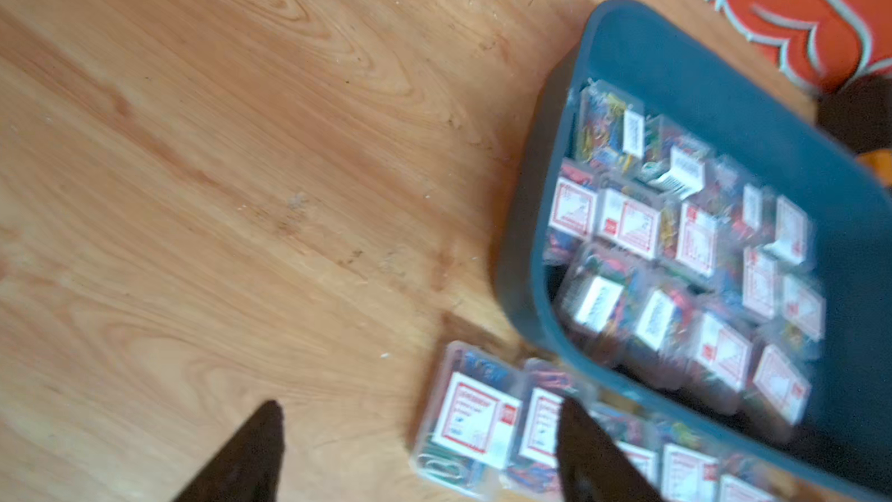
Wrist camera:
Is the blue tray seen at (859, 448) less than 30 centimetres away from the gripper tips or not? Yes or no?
no
